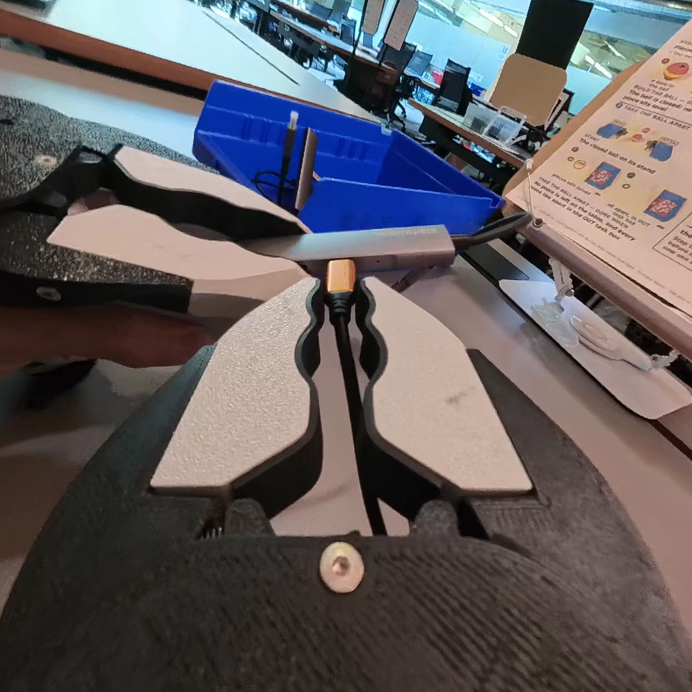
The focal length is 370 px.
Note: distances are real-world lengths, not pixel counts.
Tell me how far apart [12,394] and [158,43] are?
752 millimetres

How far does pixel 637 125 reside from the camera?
14.46 inches

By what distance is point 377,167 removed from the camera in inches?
21.35

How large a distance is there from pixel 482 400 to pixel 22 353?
15.1 cm

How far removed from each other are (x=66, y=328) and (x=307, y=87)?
0.966 meters

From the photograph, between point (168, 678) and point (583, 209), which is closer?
point (168, 678)

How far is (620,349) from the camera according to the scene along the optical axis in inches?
19.00

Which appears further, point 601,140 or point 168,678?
point 601,140

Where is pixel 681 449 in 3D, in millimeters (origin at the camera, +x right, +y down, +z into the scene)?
(324, 96, 378)

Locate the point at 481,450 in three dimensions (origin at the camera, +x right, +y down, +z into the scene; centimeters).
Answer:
(2.5, 1.9, 7.3)

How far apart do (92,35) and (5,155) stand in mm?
626

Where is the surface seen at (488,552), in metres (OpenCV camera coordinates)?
(0.020, 0.028, 0.055)

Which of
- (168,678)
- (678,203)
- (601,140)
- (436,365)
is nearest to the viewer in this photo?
(168,678)

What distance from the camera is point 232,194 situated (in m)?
0.152

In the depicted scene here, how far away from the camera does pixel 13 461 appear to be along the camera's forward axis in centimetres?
16.4

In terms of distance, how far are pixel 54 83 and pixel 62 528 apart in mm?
626

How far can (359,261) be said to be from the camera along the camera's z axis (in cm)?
14.6

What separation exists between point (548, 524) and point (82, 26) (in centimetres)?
82.9

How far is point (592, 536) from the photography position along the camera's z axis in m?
0.061

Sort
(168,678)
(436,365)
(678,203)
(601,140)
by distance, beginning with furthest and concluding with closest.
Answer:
(601,140)
(678,203)
(436,365)
(168,678)

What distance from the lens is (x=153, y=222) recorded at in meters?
0.123

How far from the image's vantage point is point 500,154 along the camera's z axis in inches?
65.46

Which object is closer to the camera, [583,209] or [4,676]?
[4,676]
